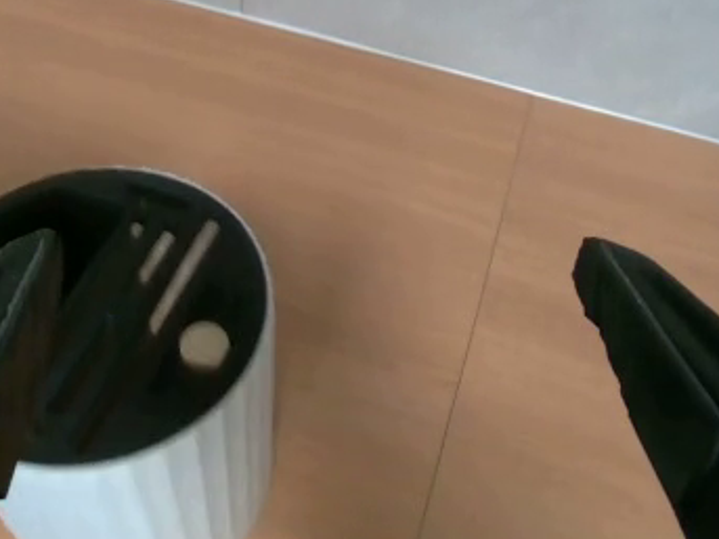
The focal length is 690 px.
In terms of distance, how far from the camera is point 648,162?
61.5 cm

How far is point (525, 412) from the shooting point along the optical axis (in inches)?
17.93

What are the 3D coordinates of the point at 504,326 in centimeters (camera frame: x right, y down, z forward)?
(10.0, 4.1, 49.8)

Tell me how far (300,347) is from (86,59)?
394 millimetres

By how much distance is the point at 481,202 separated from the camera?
22.80 inches

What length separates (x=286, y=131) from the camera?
0.613 metres

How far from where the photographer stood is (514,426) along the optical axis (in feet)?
1.468

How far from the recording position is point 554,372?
1.567 ft

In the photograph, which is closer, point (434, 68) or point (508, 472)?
point (508, 472)

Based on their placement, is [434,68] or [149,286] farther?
[434,68]

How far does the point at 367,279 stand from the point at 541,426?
6.16 inches

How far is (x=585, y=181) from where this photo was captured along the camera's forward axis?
0.605 metres

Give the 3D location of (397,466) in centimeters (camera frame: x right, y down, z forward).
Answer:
(2.1, 12.0, 41.9)

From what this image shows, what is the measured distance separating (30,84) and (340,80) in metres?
0.298

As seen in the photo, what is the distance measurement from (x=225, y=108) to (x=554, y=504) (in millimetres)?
429

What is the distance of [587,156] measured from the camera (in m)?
0.613

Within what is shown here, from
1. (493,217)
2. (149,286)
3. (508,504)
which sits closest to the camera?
(149,286)

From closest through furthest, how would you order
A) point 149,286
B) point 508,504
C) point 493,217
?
point 149,286
point 508,504
point 493,217

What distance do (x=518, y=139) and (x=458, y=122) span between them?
0.054 m

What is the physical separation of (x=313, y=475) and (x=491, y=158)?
1.078 ft

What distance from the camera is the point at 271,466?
16.06 inches

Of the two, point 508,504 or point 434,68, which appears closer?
point 508,504

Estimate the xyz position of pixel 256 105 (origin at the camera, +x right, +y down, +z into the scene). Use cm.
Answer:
(-9.7, -15.2, 63.1)
